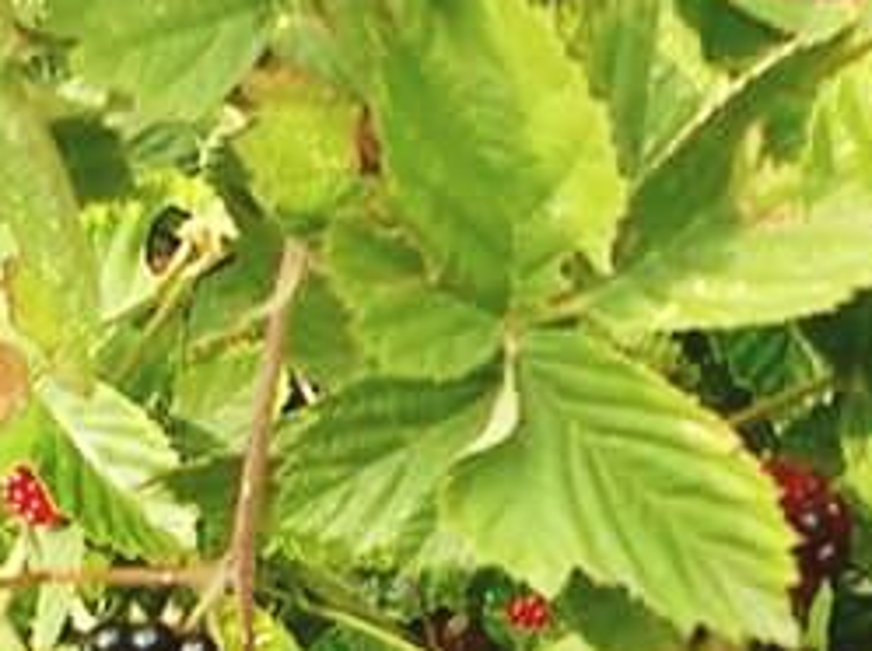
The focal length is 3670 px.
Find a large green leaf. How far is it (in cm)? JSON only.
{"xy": [628, 495], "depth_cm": 39.8}
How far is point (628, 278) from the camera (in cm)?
40.0
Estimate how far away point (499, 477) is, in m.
0.400
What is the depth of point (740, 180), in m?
0.403
